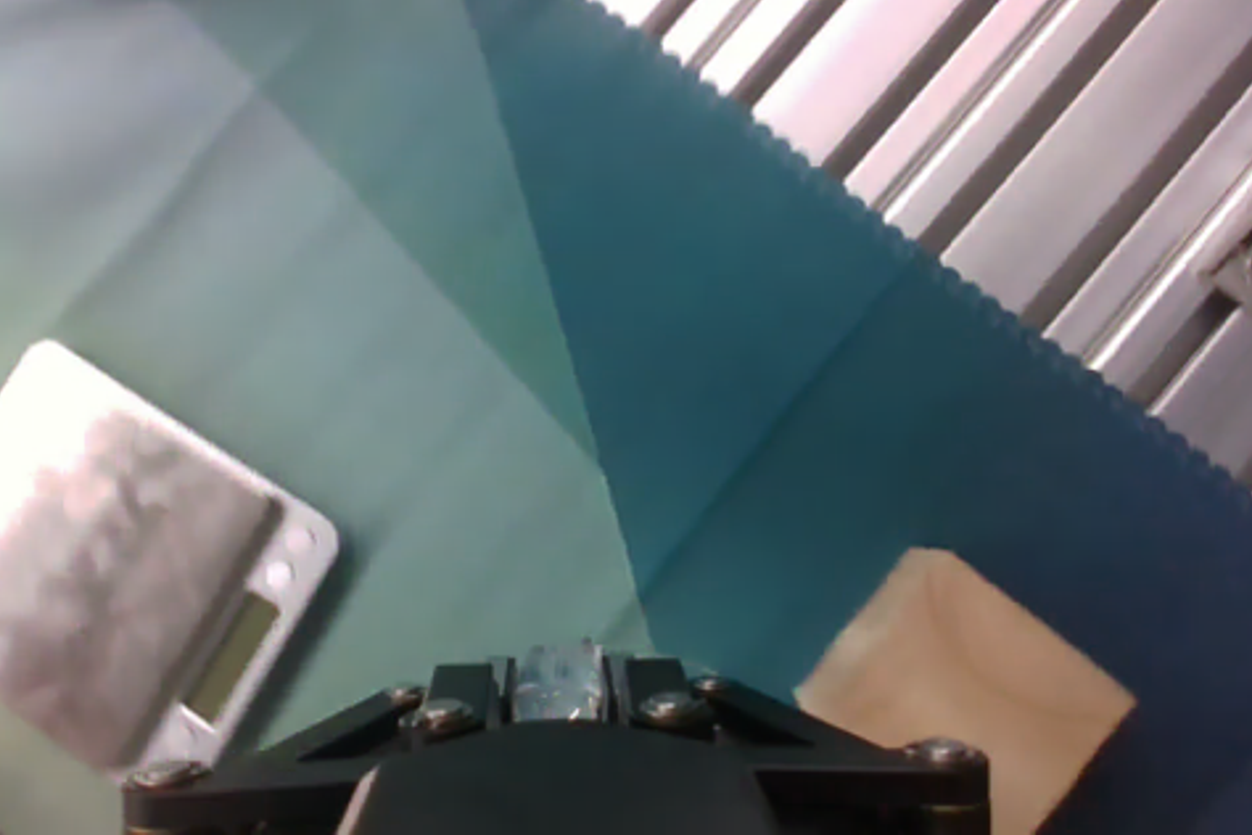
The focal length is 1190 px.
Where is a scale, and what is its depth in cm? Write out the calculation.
Pixel: (109, 572)
Edge pixels: (18, 715), (197, 437)
Size in the image = sqrt((197 - 18)**2 + (715 - 437)**2) = 331 px
Real size ~ 10.5 cm
Distance from the camera = focal length * real size / size in the image = 1190 * 10.5 / 331 = 37.7 cm
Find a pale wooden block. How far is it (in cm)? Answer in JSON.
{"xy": [944, 664], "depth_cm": 31.2}
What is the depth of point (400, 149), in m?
0.41
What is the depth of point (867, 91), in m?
0.40
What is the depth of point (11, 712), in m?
0.40
